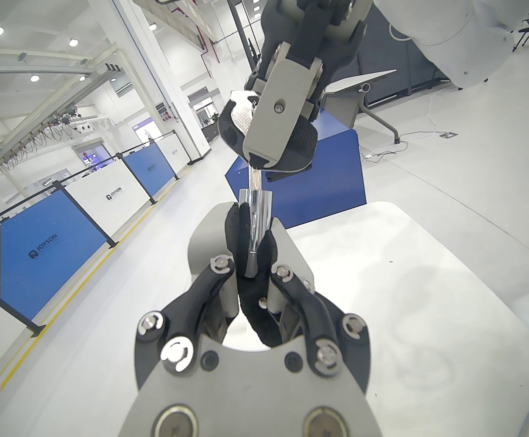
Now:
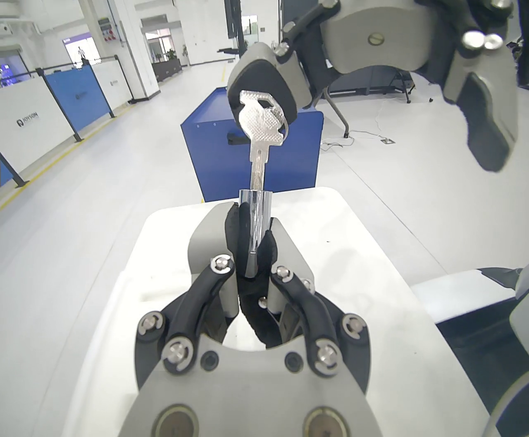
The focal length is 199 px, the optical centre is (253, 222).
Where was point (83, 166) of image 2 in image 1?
[158, 223]
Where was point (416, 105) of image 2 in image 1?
[470, 90]
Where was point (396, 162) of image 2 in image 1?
[465, 155]
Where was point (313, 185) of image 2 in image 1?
[364, 202]
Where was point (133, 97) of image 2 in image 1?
[190, 160]
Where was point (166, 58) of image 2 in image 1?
[212, 121]
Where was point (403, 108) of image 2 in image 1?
[456, 96]
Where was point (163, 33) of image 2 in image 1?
[206, 102]
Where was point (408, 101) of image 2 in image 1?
[459, 88]
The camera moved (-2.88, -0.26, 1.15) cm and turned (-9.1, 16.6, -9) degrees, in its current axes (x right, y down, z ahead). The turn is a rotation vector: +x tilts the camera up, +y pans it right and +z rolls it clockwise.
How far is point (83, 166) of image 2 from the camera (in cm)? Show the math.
In image 1: (158, 223)
Lens distortion: too large to triangulate
Estimated depth ≈ 251.7 cm
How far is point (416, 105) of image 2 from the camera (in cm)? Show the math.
In image 1: (470, 90)
Lens distortion: too large to triangulate
Estimated depth ≈ 309.9 cm
